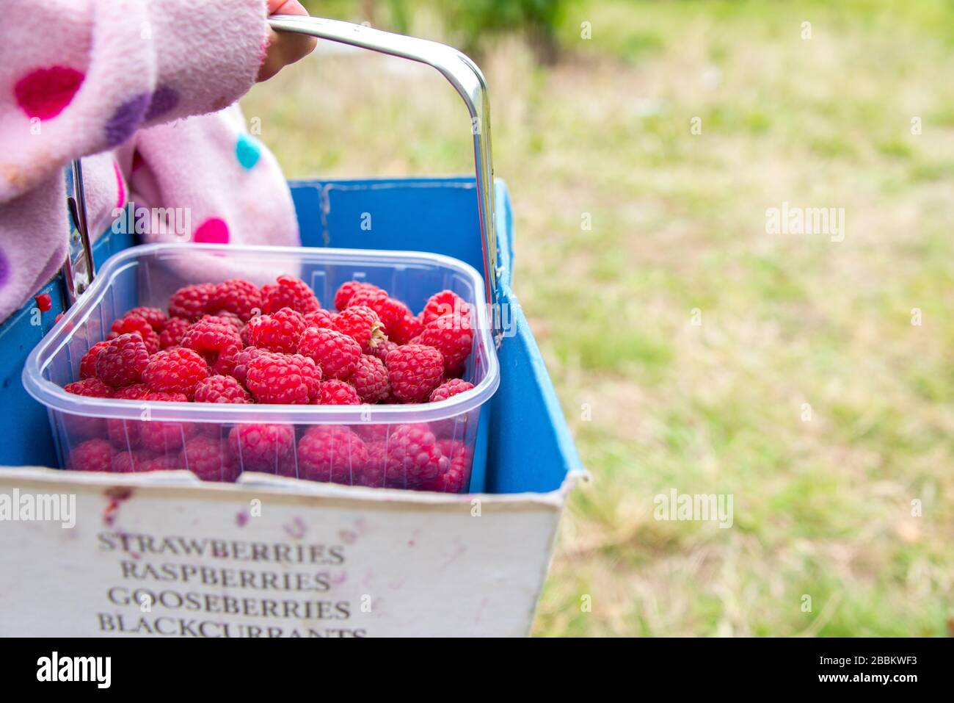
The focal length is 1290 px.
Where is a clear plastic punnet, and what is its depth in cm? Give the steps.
Position in the image: (267, 426)
Endpoints: (27, 365), (492, 391)
Span in the image = sqrt((492 - 27)^2 + (391 - 365)^2) = 466 px
Actual span ≈ 17.4 cm
Distance from the camera = focal length * actual span / span in the image = 1290 * 17.4 / 466 = 48.2 cm
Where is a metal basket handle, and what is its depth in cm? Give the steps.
Position in the image: (384, 45)
Endpoints: (70, 197), (486, 106)
Span in the image = sqrt((486 - 70)^2 + (197 - 106)^2) = 426 px
Actual span ≈ 16.3 cm
Distance from the camera = focal length * actual span / span in the image = 1290 * 16.3 / 426 = 49.4 cm
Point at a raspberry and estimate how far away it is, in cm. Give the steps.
Position in the image: (282, 378)
Endpoints: (245, 376), (320, 380)
Span in the image = sqrt((320 - 245)^2 + (380 - 376)^2) = 75 px
Actual span ≈ 2.9 cm
Distance from the camera = focal length * actual span / span in the image = 1290 * 2.9 / 75 = 49.9 cm
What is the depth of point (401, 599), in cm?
42.9
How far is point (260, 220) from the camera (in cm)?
65.4
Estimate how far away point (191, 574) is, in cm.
43.0
